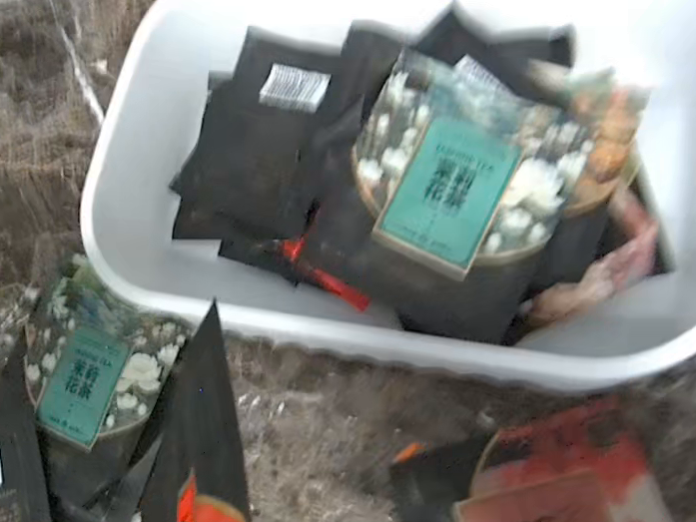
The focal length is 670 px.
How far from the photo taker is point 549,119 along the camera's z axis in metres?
0.268

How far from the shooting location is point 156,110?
0.313 meters

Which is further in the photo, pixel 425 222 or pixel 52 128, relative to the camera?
pixel 52 128

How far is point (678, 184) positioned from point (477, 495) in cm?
14.1

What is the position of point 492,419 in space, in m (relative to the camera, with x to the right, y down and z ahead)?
(0.055, 0.060, 0.281)

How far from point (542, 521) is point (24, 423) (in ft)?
0.730

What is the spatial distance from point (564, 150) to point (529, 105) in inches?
0.83

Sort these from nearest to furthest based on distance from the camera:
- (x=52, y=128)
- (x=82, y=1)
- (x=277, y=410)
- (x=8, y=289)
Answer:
(x=277, y=410)
(x=8, y=289)
(x=52, y=128)
(x=82, y=1)

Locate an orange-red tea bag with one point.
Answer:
(200, 506)

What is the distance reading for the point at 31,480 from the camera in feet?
0.907

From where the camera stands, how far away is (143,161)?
305mm

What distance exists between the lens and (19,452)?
28.4 cm

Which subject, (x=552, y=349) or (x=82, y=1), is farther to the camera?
(x=82, y=1)

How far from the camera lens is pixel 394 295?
0.836ft

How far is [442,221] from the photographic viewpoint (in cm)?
25.8

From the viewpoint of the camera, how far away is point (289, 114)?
0.318 metres

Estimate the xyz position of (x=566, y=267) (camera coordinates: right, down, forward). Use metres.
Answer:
(0.074, 0.003, 0.257)

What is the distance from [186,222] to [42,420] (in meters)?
0.111
